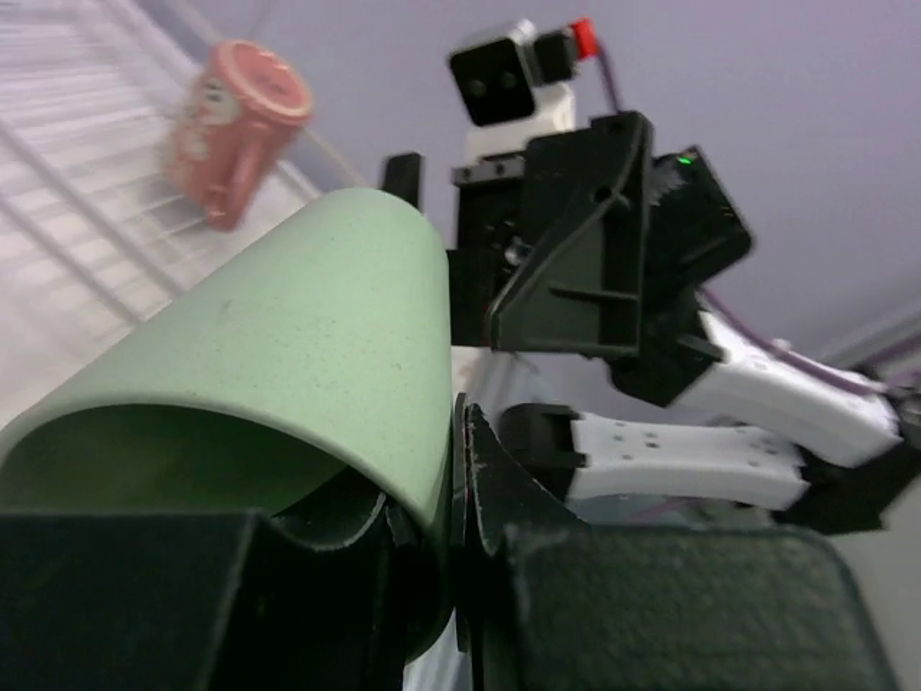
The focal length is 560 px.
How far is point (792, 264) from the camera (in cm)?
66.1
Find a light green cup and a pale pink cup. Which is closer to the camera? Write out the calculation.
Light green cup: pixel (298, 366), depth: about 9.1 cm
Pale pink cup: pixel (251, 104), depth: about 41.5 cm
Comparison: 9.1 < 41.5
Closer to the camera: light green cup
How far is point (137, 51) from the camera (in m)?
0.598
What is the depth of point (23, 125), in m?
0.456
